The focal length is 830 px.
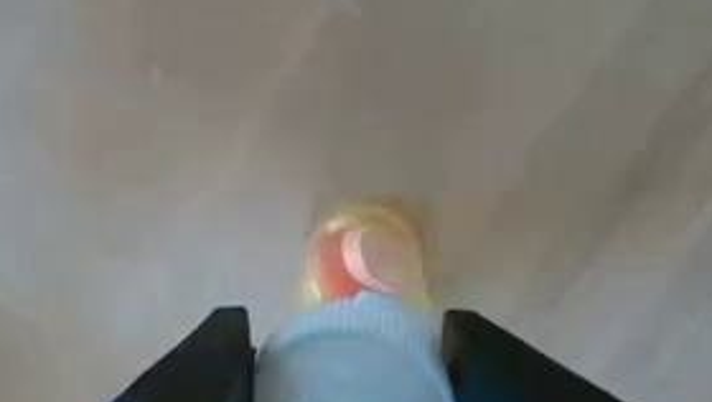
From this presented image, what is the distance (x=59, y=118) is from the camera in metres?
0.154

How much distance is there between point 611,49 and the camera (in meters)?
0.152

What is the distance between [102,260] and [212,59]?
0.046m

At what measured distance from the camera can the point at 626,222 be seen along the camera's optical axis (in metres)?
0.161

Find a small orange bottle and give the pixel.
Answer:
[362, 260]

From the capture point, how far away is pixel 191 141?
156 millimetres

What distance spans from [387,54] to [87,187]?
0.207ft

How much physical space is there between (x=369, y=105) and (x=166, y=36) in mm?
40

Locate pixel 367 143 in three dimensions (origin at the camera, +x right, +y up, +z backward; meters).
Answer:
(0.002, 0.011, -0.156)

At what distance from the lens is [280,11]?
150 millimetres

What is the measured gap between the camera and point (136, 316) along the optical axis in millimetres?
164

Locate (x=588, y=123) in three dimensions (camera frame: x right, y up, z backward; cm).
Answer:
(4.2, 1.4, -15.6)

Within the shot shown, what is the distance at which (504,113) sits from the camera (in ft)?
0.507

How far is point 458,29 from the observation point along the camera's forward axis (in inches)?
5.94
